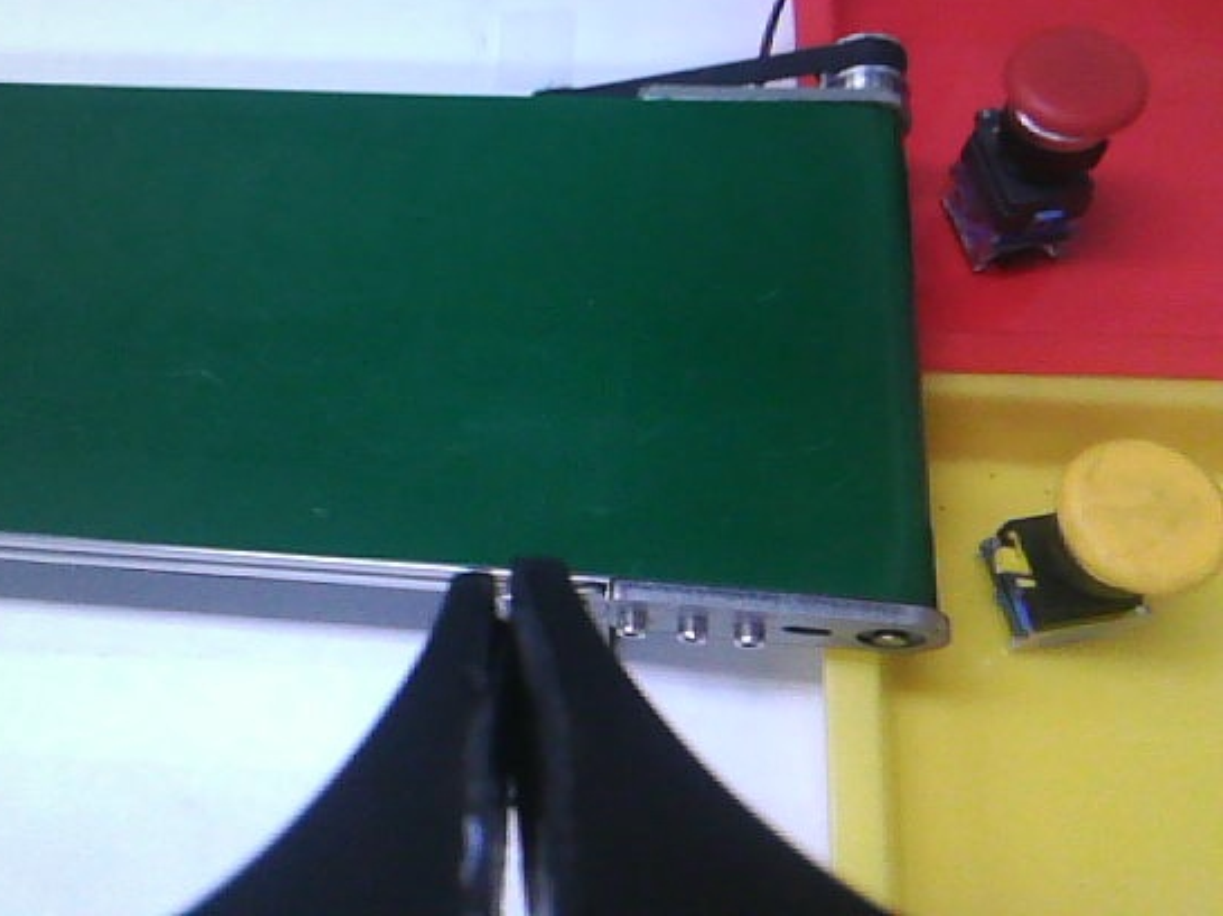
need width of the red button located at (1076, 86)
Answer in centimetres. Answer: 3.6
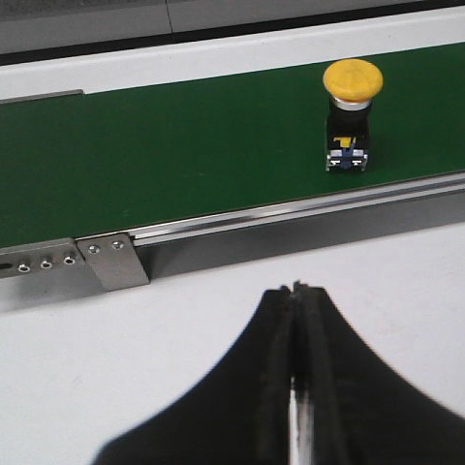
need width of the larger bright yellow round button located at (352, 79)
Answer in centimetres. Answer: 3.8
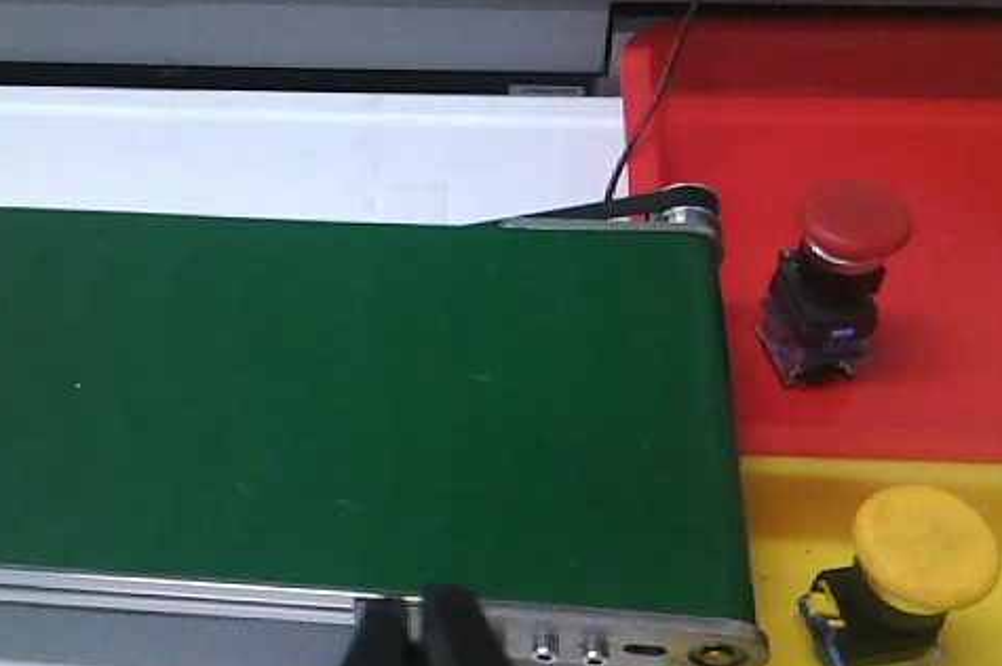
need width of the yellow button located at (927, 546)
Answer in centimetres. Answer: 3.7
